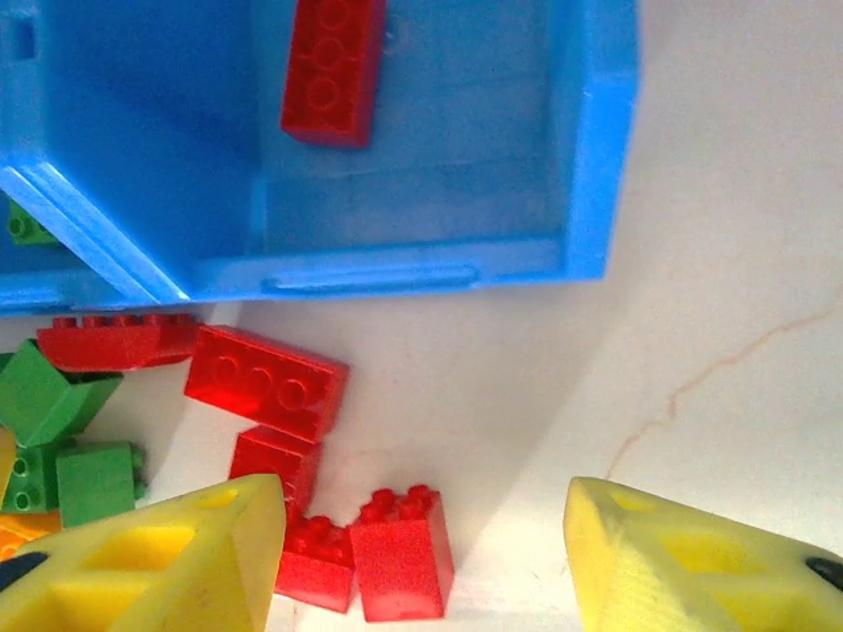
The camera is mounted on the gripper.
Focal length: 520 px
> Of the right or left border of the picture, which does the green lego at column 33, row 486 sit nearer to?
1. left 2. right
1
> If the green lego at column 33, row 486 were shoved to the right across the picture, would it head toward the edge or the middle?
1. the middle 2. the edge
1
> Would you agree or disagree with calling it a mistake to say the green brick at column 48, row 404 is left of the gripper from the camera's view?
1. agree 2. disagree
2
